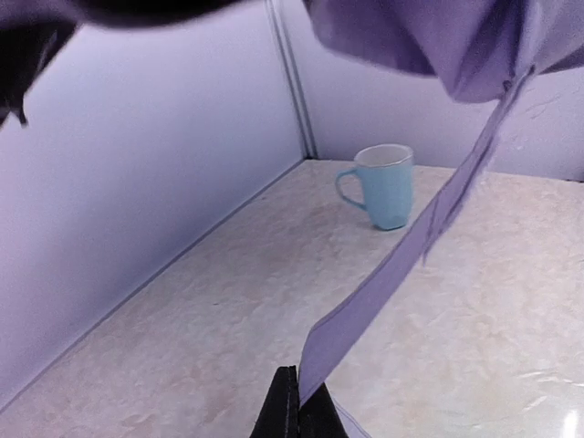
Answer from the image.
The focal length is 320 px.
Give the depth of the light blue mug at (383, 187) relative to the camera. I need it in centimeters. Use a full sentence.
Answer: Looking through the camera, the light blue mug at (383, 187) is about 42.7 cm away.
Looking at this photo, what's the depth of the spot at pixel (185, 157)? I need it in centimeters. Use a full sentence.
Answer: The range from the camera to the spot at pixel (185, 157) is 57.8 cm.
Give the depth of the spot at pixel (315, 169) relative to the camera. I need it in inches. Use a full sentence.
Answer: The spot at pixel (315, 169) has a depth from the camera of 29.6 in.
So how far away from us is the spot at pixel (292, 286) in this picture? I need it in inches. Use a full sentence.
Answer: Looking through the camera, the spot at pixel (292, 286) is about 16.6 in away.
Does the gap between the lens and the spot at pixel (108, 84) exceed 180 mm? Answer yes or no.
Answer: Yes
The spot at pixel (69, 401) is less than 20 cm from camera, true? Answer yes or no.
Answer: No
